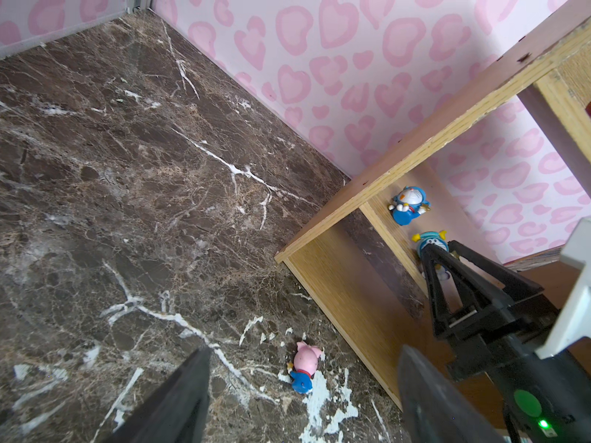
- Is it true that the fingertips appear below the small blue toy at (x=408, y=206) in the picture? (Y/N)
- Y.
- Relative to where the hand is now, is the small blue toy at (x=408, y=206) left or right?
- Easy: right.
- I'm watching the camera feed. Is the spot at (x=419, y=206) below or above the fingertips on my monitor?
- In the photo, the spot at (x=419, y=206) is above the fingertips.
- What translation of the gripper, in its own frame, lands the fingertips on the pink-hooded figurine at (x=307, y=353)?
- The gripper should go 0.2 centimeters right, 18.9 centimeters down and 14.4 centimeters forward.
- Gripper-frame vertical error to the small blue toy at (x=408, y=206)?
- The up/down move of the end effector in its own frame that lines it up with the small blue toy at (x=408, y=206) is 2.0 centimeters down.
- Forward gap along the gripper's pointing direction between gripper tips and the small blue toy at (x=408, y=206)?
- About 18.1 centimeters, forward only.
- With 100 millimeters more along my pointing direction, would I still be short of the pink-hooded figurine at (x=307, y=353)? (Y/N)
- Y
